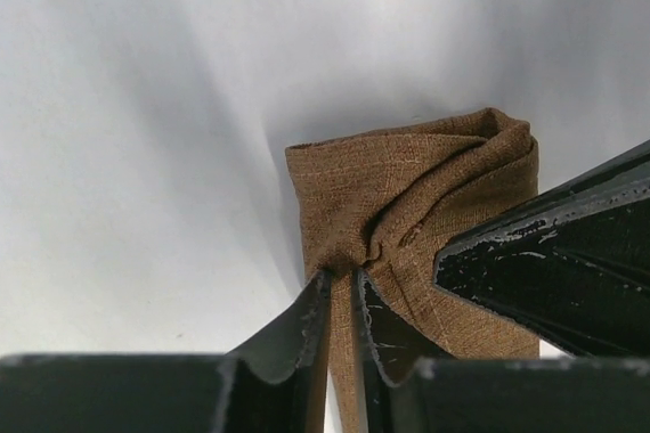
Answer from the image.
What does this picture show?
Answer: A close-up view of dark gripper jaws at a folded piece of brown woven cloth on a pale surface, with another scuffed black pointed part at the right.
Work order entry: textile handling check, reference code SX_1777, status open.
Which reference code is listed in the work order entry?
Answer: SX_1777
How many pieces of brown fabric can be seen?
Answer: There is one piece of brown fabric.
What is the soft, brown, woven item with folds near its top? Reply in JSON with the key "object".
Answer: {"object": "folded piece of cloth"}
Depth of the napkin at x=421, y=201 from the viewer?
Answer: Measured from the camera, the napkin at x=421, y=201 is 13.7 cm away.
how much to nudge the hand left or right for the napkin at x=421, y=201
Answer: With respect to the gripper tips, the lateral displacement of the napkin at x=421, y=201 is 2.7 cm right.
